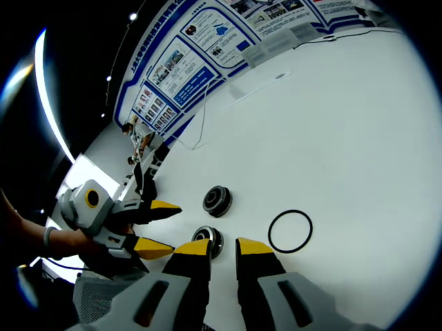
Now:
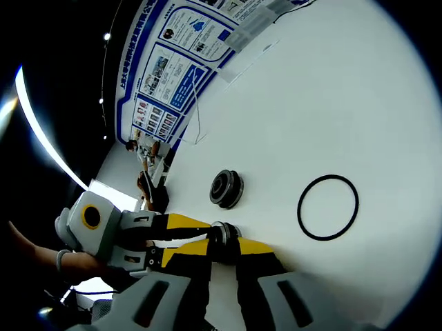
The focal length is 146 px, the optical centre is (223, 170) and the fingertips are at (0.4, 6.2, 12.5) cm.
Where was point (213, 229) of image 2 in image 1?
[202, 231]
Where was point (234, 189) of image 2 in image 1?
[224, 203]
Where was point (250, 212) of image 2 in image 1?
[232, 223]
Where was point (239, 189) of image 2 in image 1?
[228, 204]
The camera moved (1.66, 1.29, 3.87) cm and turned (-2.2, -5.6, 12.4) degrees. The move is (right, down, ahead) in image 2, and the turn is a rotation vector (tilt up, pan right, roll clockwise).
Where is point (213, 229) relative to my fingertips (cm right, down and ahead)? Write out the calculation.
In image 1: (202, 231)
Lens distortion: small
With the camera's turn undone = (202, 231) rotated by (2.2, 5.6, -12.4) degrees = (229, 226)
Shift in x = 229 - 213 = 16 px
Pixels from centre = 229 - 223 = 6 px
Depth = (focal length * move right - pixels from centre * move ahead) / shift = (146 * 1.66 - 6 * 3.87) / 16 = (242.36 - 23.22) / 16 = 219.14 / 16 = 13.7 cm
Right of the camera ≈ -1.0 cm
Down from the camera ≈ 5.8 cm
From the fingertips = (right, down, depth) - fingertips = (-1.0, 5.8, 13.7) - (0.4, 6.2, 12.5) = (-1.4, -0.4, 1.2) cm
Would closing now pinch that exact spot? maybe
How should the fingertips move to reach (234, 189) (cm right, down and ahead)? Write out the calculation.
In image 1: (224, 203)
Lens distortion: small
With the camera's turn undone = (224, 203) rotated by (2.2, 5.6, -12.4) degrees = (245, 195)
Shift in x = 245 - 234 = 11 px
Pixels from centre = 245 - 223 = 22 px
Depth = (focal length * move right - pixels from centre * move ahead) / shift = (146 * 1.66 - 22 * 3.87) / 11 = (242.36 - 85.14) / 11 = 157.22 / 11 = 14.3 cm
Right of the camera = (x - centre x) * depth / focal length = (234 - 223) * 14.3 / 146 = 1.1 cm
Down from the camera = (y - centre y) * depth / focal length = (189 - 170) * 14.3 / 146 = 1.9 cm
From the fingertips = (right, down, depth) - fingertips = (1.1, 1.9, 14.3) - (0.4, 6.2, 12.5) = (0.7, -4.3, 1.8) cm
Would closing now pinch that exact spot? no
